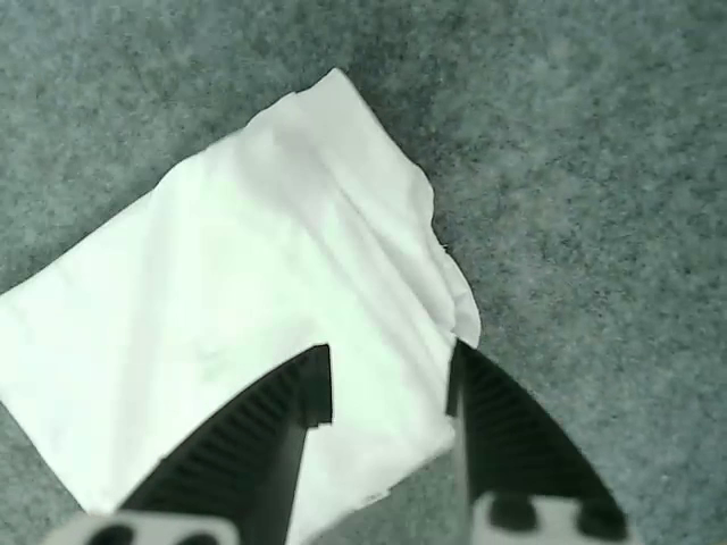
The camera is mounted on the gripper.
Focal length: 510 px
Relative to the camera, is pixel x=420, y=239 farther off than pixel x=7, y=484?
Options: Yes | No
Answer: No
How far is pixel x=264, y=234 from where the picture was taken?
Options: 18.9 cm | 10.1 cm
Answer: 18.9 cm
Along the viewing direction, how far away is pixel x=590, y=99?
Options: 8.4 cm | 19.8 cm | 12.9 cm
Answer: 19.8 cm
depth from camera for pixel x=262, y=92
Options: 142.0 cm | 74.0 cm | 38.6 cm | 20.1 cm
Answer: 20.1 cm
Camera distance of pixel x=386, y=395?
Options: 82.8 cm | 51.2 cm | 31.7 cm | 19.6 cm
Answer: 19.6 cm
